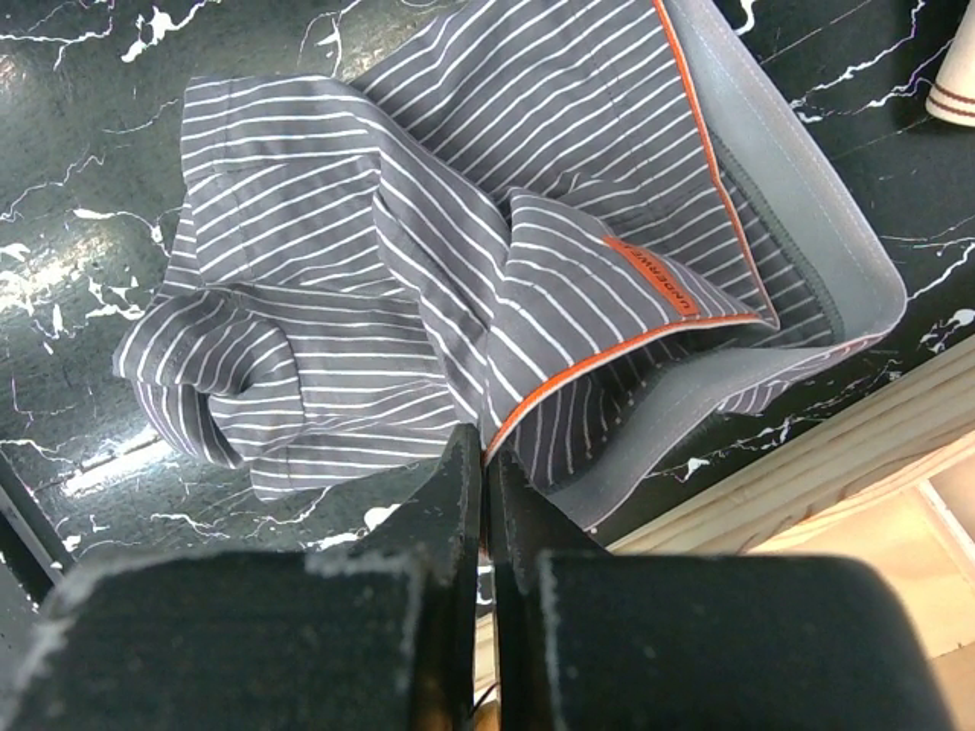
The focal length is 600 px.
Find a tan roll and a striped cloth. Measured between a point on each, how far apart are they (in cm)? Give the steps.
Tan roll: pixel (952, 92), depth ≈ 17.0 cm
Striped cloth: pixel (489, 232), depth ≈ 19.1 cm
Offset in the image plane ≈ 13.8 cm
Depth offset = 19.1 − 17.0 = 2.1 cm
Distance = √(offset in the image plane² + depth offset²) = √(13.8² + 2.1²) = 14.0 cm
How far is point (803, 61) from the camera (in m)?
0.189
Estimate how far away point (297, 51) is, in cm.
21.6
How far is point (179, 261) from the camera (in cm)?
23.3
